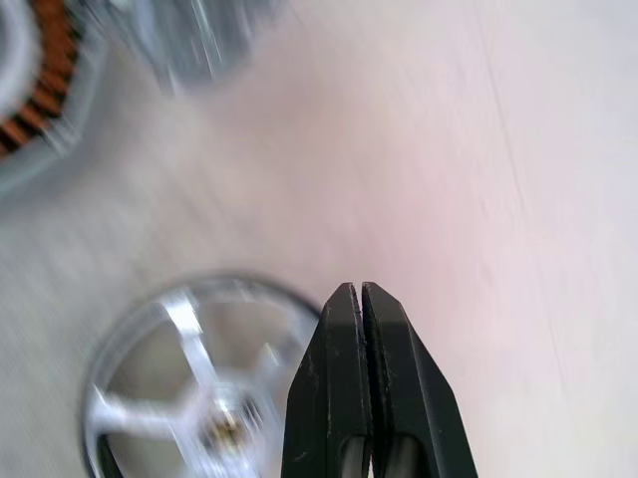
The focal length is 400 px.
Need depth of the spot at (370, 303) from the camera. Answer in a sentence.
Measured from the camera, the spot at (370, 303) is 83mm away.

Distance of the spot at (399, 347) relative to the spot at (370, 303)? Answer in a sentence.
As the crow flies, the spot at (370, 303) to the spot at (399, 347) is 14mm.

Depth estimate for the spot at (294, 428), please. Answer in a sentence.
The spot at (294, 428) lies at roughly 62mm from the camera.

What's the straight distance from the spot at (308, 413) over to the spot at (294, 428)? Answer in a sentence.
Between the spot at (308, 413) and the spot at (294, 428), the distance is 3mm.

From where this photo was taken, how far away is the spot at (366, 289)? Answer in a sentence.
The spot at (366, 289) lies at roughly 90mm from the camera.

